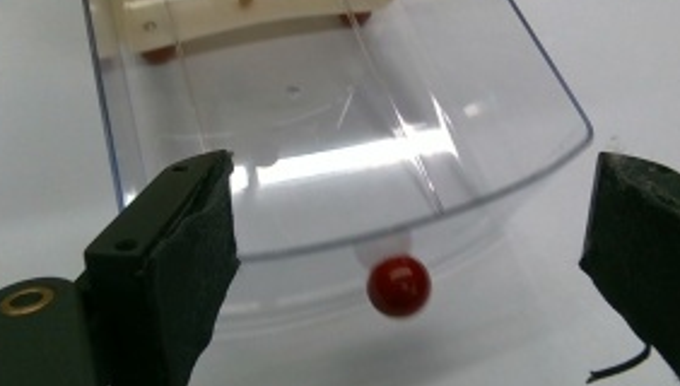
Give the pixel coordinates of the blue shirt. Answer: I can't see the blue shirt here.
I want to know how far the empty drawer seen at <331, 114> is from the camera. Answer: Somewhere near 22 cm.
